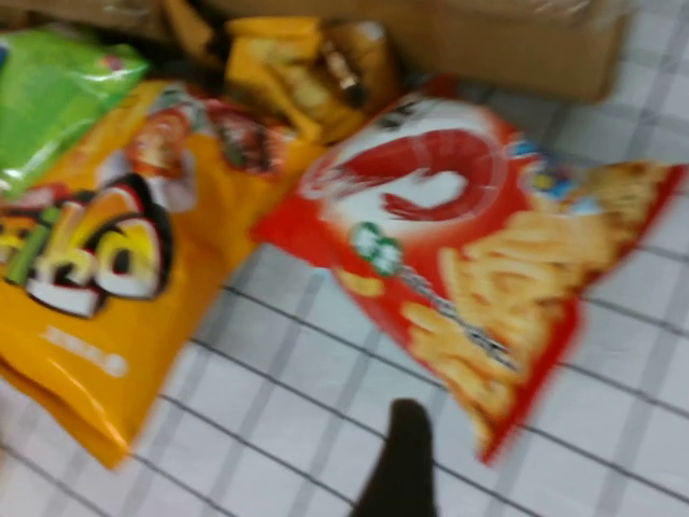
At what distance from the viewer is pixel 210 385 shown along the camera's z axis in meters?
0.41

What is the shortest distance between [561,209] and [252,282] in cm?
20.7

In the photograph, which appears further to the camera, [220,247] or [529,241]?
[220,247]

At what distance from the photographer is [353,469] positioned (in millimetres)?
371

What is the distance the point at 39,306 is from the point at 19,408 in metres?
0.12

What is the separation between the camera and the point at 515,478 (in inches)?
13.64

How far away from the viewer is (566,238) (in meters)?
0.28

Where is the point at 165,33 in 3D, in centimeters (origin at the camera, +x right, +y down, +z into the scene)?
(-12.1, -16.4, 45.1)

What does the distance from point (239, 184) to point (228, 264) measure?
1.98 inches

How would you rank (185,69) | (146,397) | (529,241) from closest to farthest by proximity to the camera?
1. (529,241)
2. (146,397)
3. (185,69)

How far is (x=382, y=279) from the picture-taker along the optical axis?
0.32 metres

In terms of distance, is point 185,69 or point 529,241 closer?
point 529,241

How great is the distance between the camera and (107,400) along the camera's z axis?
350 mm

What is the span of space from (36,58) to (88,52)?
3.4 centimetres

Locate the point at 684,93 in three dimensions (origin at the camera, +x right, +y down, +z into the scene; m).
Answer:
(0.203, -0.107, 0.392)

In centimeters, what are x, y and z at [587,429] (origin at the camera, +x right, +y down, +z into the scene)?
(12.8, 8.2, 34.5)

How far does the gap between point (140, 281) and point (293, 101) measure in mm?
143

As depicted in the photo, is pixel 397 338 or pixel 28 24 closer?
pixel 397 338

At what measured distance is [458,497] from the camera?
1.154ft

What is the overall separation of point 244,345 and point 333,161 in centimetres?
12.9

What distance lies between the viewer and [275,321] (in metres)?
0.41

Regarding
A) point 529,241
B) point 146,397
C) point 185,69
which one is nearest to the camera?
point 529,241

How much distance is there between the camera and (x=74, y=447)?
42.3 centimetres
